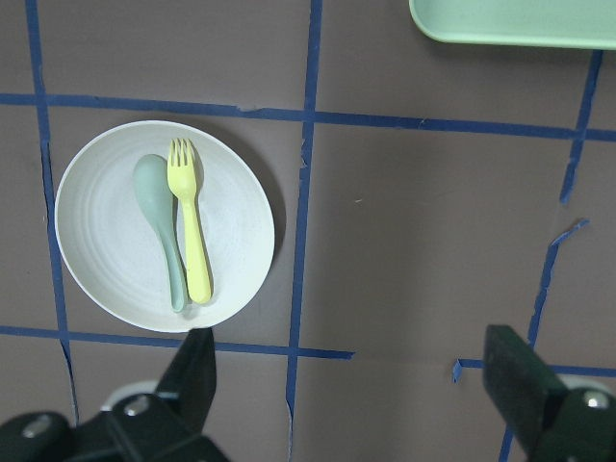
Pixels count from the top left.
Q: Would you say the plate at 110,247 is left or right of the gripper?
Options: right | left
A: left
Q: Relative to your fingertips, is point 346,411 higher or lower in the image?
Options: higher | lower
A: lower
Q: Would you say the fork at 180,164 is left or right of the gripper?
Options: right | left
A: left
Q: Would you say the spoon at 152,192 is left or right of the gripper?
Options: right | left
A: left
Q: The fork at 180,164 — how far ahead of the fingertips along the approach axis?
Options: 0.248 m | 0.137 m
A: 0.248 m
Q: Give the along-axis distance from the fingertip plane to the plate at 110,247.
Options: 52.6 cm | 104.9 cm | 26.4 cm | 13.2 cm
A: 26.4 cm
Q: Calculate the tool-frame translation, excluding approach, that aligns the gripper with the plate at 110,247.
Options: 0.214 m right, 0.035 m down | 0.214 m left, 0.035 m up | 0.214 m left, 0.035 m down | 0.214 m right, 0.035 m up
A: 0.214 m left, 0.035 m down
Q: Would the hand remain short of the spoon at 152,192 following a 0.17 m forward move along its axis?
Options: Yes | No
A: Yes
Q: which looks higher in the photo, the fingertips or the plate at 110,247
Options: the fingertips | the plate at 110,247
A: the plate at 110,247
